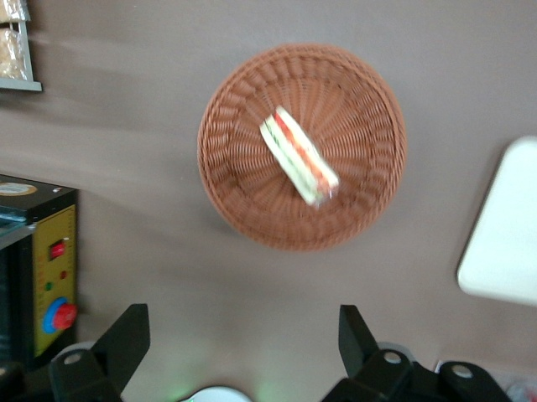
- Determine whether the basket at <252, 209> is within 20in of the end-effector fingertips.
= Yes.
